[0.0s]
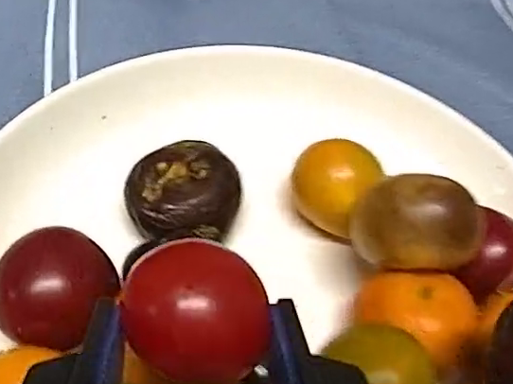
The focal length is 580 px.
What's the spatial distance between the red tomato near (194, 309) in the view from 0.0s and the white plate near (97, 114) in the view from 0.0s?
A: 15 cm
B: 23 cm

A

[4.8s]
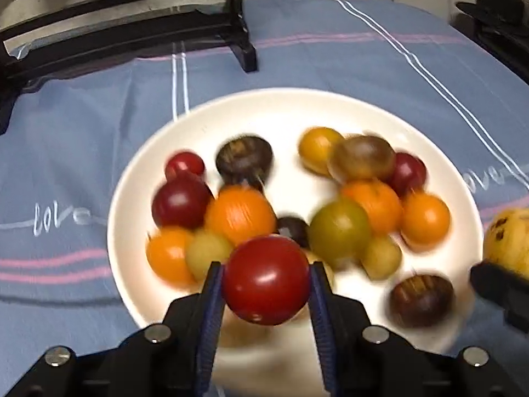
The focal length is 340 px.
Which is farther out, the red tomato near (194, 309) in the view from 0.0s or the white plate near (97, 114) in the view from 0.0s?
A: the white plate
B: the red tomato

A

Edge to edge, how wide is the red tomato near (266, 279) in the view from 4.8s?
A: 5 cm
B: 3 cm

B

